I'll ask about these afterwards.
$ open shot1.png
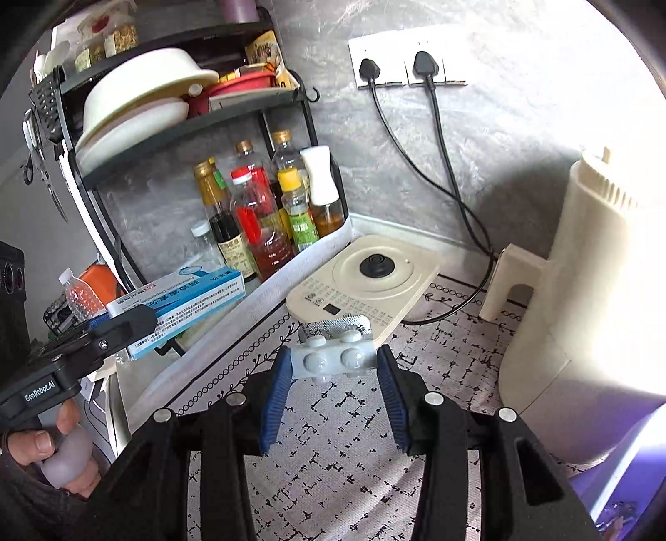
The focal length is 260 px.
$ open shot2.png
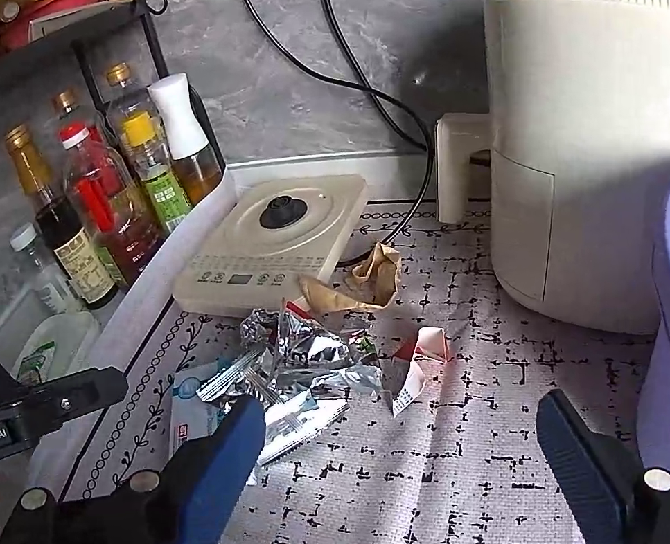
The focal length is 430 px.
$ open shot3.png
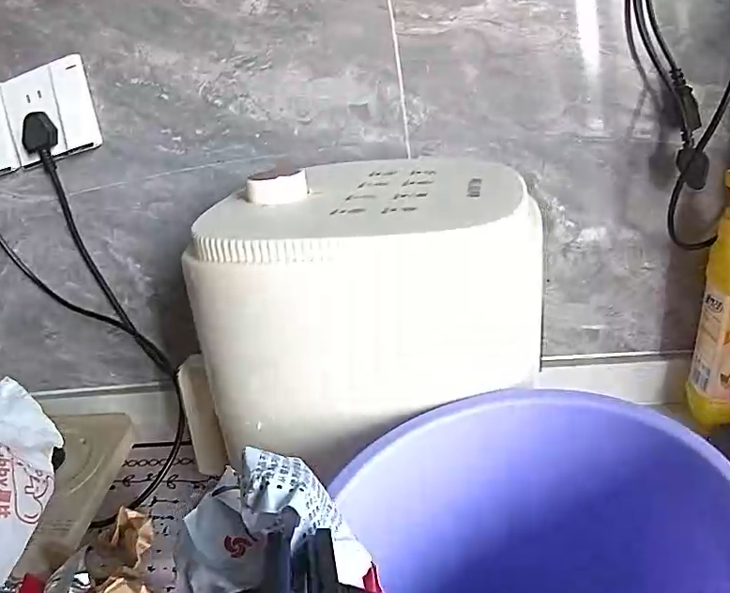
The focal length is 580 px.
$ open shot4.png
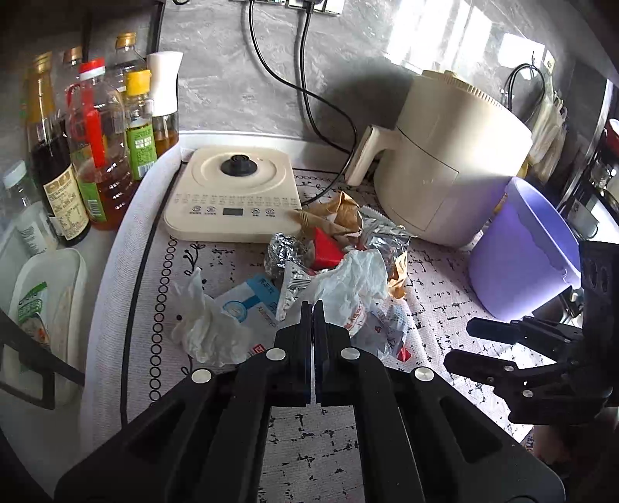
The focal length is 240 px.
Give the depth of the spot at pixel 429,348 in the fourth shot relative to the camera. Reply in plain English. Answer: The spot at pixel 429,348 in the fourth shot appears at a camera distance of 22.8 cm.
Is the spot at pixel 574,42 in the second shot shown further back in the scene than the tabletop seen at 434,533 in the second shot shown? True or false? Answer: false
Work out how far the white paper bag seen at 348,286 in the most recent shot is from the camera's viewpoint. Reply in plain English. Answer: The white paper bag seen at 348,286 in the most recent shot sits 16.1 cm from the camera.
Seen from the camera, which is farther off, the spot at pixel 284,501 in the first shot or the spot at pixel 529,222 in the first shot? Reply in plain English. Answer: Measured from the camera, the farther of the spot at pixel 284,501 in the first shot and the spot at pixel 529,222 in the first shot is the spot at pixel 529,222 in the first shot.
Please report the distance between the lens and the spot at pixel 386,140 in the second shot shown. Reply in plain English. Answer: The estimated depth of the spot at pixel 386,140 in the second shot shown from the camera is 49.1 cm.
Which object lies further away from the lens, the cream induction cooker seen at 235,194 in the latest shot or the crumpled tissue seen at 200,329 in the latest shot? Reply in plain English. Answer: Comparing the cream induction cooker seen at 235,194 in the latest shot with the crumpled tissue seen at 200,329 in the latest shot, the object at greater depth is the cream induction cooker.
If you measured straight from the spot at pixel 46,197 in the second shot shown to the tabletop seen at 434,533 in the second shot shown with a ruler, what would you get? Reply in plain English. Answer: Between the spot at pixel 46,197 in the second shot shown and the tabletop seen at 434,533 in the second shot shown, the distance is 50.7 cm.
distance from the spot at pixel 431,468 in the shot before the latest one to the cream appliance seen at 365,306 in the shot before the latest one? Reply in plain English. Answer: Straight-line distance, the spot at pixel 431,468 in the shot before the latest one to the cream appliance seen at 365,306 in the shot before the latest one: 8.3 cm.
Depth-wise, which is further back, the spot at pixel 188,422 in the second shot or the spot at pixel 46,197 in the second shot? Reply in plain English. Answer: As for the spot at pixel 188,422 in the second shot and the spot at pixel 46,197 in the second shot, the farther away is the spot at pixel 46,197 in the second shot.
